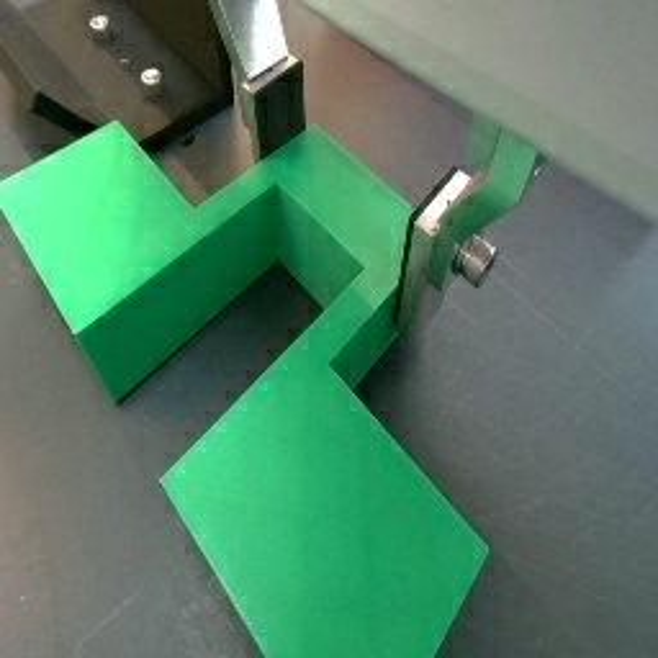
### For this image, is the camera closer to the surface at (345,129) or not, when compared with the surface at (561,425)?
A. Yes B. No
B. No

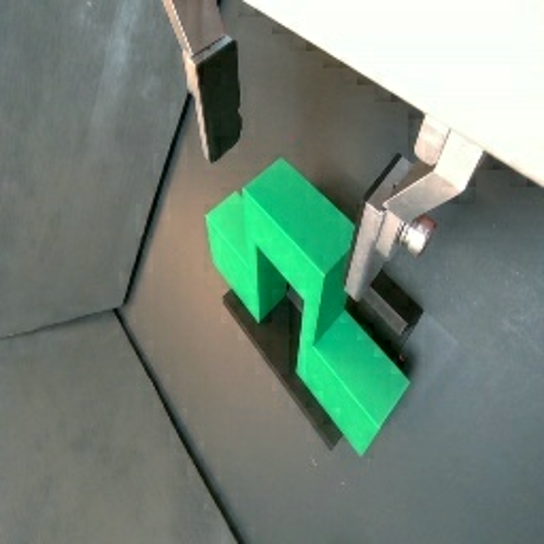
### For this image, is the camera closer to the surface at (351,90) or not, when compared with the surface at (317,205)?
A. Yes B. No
B. No

